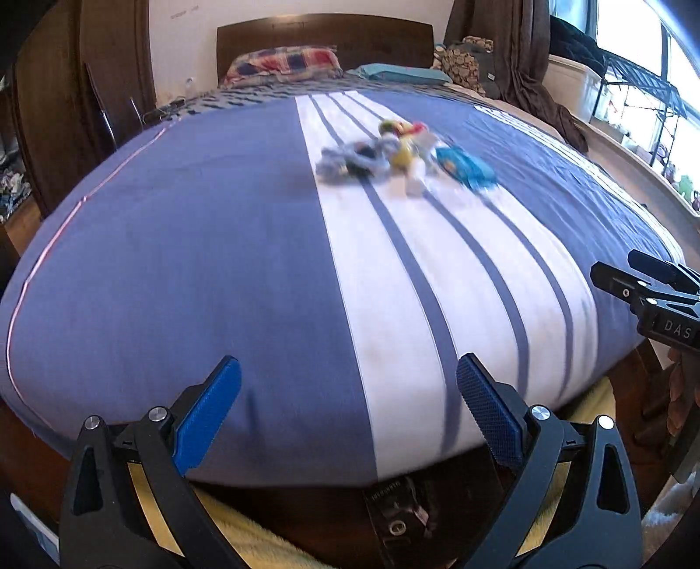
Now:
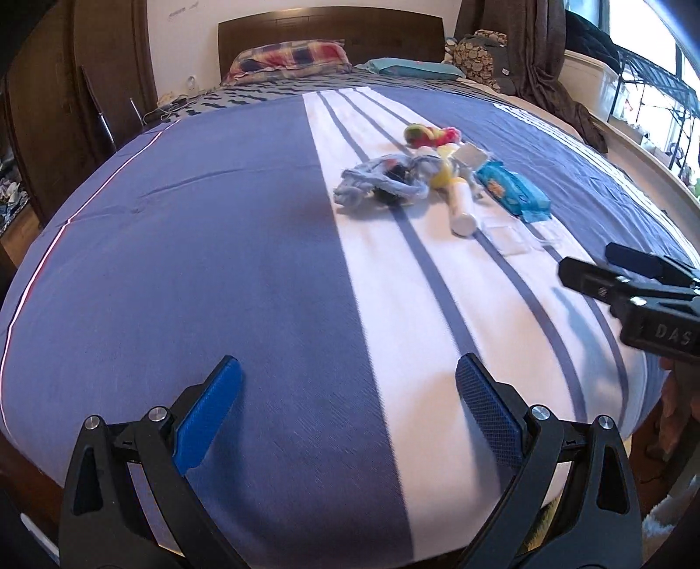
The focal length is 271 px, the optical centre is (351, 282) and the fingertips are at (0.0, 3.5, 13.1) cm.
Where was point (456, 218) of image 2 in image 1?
[409, 183]
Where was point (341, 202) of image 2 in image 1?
[321, 174]
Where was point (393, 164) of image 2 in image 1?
[362, 145]
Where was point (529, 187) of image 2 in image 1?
[479, 164]
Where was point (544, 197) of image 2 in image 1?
[491, 171]
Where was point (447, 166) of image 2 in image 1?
[408, 149]
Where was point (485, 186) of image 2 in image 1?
[441, 164]
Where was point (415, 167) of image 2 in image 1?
[379, 148]
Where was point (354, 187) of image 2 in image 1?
[330, 162]
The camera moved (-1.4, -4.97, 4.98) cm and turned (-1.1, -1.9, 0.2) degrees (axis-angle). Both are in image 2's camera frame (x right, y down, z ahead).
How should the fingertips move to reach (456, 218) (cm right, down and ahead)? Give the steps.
Match in image 1: (409, 183)
Lens distortion: too large to triangulate
Depth by eye ≈ 17.5 cm
Right of the camera ≈ 7.4 cm
Down from the camera ≈ -4.5 cm
From the fingertips = (right, down, depth) - fingertips = (7.4, -4.5, 17.5) - (0.0, 3.5, 13.1) = (7.4, -8.0, 4.4) cm
Between the fingers? no
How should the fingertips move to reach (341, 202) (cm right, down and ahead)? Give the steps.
Match in image 1: (321, 174)
Lens distortion: too large to triangulate
Depth by eye ≈ 19.5 cm
Right of the camera = (x - centre x) × depth / focal length = (341 - 351) × 19.5 / 271 = -0.7 cm
Down from the camera = (y - centre y) × depth / focal length = (202 - 282) × 19.5 / 271 = -5.8 cm
From the fingertips = (right, down, depth) - fingertips = (-0.7, -5.8, 19.5) - (0.0, 3.5, 13.1) = (-0.7, -9.3, 6.4) cm
Between the fingers? no
